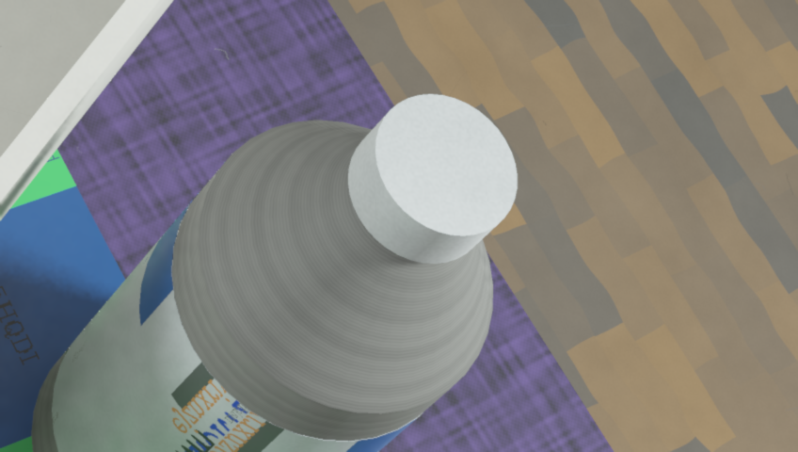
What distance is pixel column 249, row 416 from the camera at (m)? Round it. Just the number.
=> 0.60
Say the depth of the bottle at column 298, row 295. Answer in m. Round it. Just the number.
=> 0.58
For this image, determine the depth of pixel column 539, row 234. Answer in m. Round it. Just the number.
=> 1.55
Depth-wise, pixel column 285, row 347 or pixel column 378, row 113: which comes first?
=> pixel column 285, row 347
